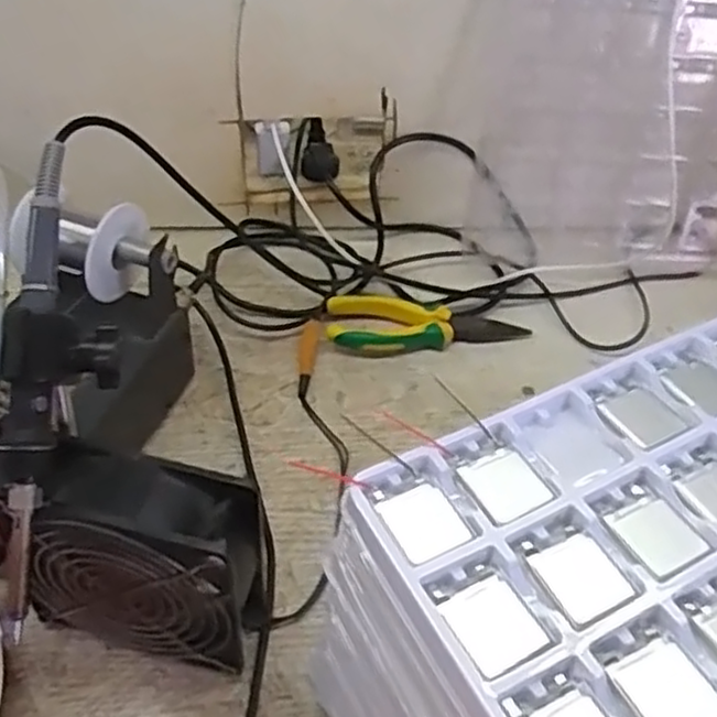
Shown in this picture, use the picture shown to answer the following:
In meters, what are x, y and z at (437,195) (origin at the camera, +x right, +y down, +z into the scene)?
(0.068, -0.143, 0.667)

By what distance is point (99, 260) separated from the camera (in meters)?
0.470

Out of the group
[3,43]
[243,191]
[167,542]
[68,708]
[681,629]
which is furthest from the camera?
[243,191]

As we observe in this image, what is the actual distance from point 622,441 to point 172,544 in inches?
7.83

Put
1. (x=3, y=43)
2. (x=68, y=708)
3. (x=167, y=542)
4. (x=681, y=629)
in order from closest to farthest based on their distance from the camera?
1. (x=681, y=629)
2. (x=167, y=542)
3. (x=68, y=708)
4. (x=3, y=43)

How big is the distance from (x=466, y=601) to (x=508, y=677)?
0.029 metres

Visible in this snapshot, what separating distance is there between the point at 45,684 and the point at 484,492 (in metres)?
0.258

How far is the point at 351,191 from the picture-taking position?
2.241ft

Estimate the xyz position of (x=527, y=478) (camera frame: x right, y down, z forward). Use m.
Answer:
(0.068, 0.048, 0.326)

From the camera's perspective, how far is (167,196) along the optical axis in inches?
24.69

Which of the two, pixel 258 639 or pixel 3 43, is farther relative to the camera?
pixel 3 43

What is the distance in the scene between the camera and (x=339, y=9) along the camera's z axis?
553mm

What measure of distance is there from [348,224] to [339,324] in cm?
12.6

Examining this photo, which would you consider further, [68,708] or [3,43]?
[3,43]

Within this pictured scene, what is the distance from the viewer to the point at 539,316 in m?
0.622

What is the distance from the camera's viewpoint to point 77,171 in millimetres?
573

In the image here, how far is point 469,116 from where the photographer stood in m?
0.605

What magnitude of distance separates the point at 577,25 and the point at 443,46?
0.318ft

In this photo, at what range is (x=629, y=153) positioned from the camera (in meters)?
0.610

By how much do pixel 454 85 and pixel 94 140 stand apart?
0.277 metres

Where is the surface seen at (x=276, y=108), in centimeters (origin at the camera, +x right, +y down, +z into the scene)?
(-6.6, -20.2, 60.7)

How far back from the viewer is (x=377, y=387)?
1.884 feet

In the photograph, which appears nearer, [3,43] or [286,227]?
[3,43]
